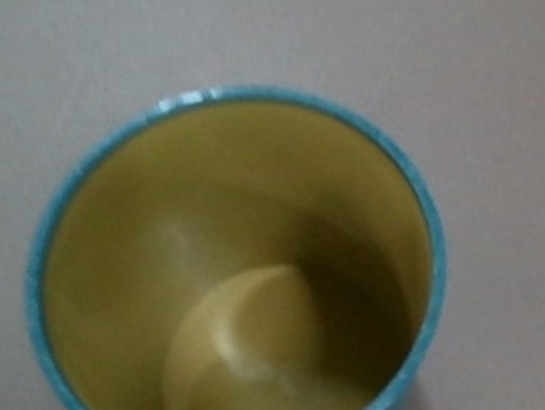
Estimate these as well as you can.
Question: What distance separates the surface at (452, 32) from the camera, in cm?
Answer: 30.6

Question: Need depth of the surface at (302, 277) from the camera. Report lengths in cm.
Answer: 25.1

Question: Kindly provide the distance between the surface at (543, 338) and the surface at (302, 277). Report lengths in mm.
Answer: 80

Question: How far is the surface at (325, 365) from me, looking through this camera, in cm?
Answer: 24.6

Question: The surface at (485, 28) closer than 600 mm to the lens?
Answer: yes

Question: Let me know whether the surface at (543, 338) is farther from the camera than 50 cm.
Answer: no

